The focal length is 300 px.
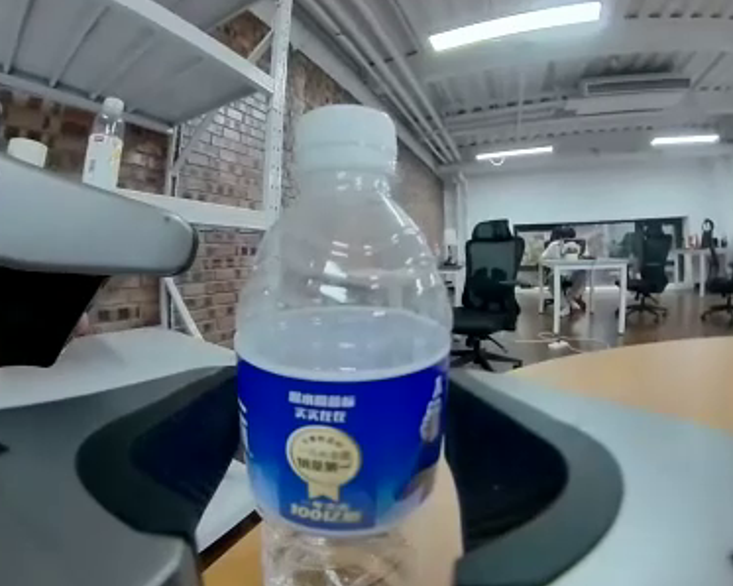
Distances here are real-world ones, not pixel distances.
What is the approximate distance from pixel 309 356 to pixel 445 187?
4.854m

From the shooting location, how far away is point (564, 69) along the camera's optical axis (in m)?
2.160

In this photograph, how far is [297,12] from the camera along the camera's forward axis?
1333 mm

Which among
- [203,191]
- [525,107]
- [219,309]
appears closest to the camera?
[203,191]

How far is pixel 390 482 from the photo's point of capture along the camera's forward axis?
7.6cm

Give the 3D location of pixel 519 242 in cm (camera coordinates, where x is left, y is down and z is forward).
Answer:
(-104.0, -30.3, 187.1)

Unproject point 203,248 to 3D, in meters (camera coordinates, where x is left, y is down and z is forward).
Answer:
(0.719, -0.171, 1.185)

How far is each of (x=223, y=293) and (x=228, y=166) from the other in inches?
24.10

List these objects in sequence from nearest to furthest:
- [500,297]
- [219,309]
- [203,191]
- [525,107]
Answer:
[203,191], [219,309], [500,297], [525,107]

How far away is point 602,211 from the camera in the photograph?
346.8cm

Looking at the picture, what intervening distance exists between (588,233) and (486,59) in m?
2.948

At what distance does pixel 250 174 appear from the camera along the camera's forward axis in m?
1.343

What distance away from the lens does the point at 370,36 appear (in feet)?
5.937

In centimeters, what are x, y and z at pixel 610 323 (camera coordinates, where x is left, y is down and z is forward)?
(-247.1, 42.6, 263.3)

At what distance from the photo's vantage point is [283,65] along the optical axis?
2.287ft

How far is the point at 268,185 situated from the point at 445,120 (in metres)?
3.520

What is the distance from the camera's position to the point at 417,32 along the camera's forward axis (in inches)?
72.95

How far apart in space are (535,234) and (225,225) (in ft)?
14.569

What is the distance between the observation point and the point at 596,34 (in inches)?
58.71

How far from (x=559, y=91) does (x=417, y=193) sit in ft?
7.051

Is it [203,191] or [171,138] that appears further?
[203,191]

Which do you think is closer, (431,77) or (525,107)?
(431,77)

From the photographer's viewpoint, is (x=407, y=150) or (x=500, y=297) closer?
(x=500, y=297)
